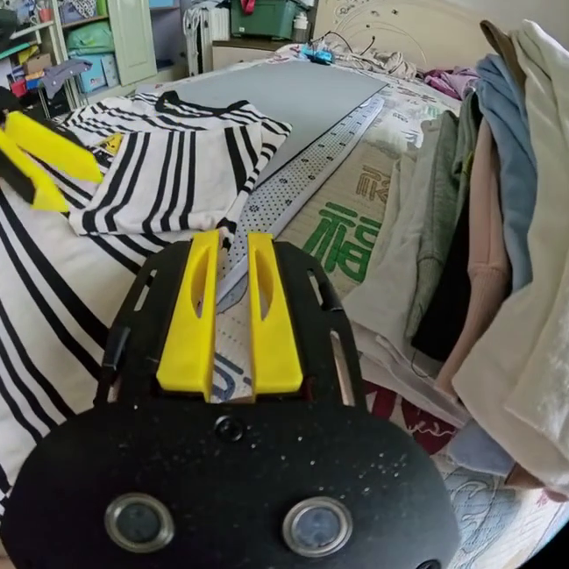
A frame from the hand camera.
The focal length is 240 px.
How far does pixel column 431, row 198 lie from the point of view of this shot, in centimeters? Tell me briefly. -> In camera coordinates, pixel column 431, row 198 has a depth of 24.6 centimeters.
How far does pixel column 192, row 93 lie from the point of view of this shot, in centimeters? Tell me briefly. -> In camera coordinates, pixel column 192, row 93 has a depth of 49.0 centimeters.
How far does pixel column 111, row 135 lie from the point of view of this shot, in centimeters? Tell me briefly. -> In camera coordinates, pixel column 111, row 135 has a depth of 31.6 centimeters.
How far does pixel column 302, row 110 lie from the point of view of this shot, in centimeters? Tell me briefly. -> In camera coordinates, pixel column 302, row 110 has a depth of 47.6 centimeters.
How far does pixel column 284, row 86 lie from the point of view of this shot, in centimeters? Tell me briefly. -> In camera coordinates, pixel column 284, row 86 has a depth of 59.2 centimeters.
